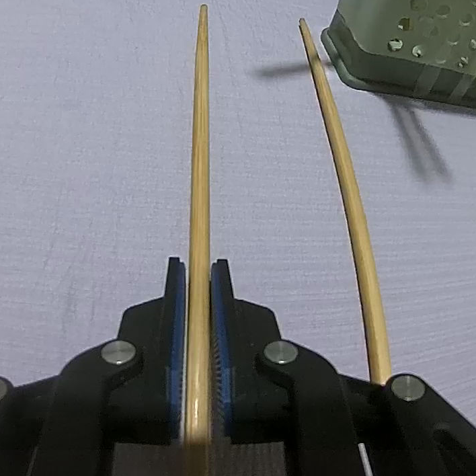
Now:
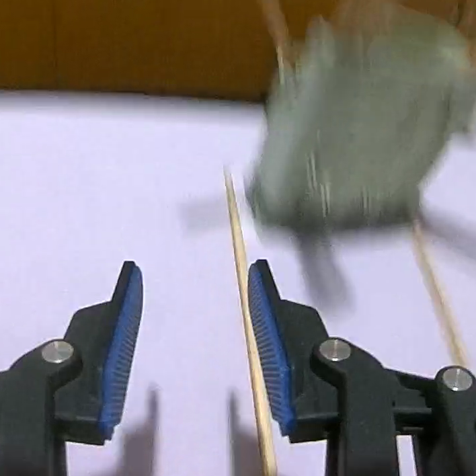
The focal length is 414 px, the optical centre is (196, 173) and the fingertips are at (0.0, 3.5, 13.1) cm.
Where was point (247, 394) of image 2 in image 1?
[347, 270]
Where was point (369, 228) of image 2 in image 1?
[457, 108]
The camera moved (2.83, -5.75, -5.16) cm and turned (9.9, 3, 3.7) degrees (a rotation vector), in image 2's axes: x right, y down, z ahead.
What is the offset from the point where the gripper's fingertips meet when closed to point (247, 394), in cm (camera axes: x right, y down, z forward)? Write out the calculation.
Match in image 1: (347, 270)
Lens distortion: significant, but it mostly cancels in the depth
With the camera's turn undone = (347, 270) rotated by (-9.9, -3, -3.7) degrees = (339, 337)
Parallax in x = 339 - 247 = 92 px
Pixels from centre = 339 - 196 = 143 px
Depth = (focal length × move right - pixels from centre × move ahead) / parallax = (414 × 2.83 - 143 × (-5.16)) / 92 = (1171.62 - (-737.88)) / 92 = 1909.5 / 92 = 20.8 cm
Right of the camera ≈ 2.9 cm
Down from the camera ≈ 12.5 cm
From the fingertips = (right, down, depth) - fingertips = (2.9, 12.5, 20.8) - (0.0, 3.5, 13.1) = (2.9, 9.0, 7.7) cm
Between the fingers? no
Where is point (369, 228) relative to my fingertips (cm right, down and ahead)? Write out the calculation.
Match in image 1: (457, 108)
Lens distortion: too large to triangulate
Depth by eye ≈ 29.8 cm
Right of the camera ≈ 13.4 cm
Down from the camera ≈ 4.3 cm
From the fingertips = (right, down, depth) - fingertips = (13.4, 4.3, 29.8) - (0.0, 3.5, 13.1) = (13.4, 0.8, 16.7) cm
Between the fingers? no
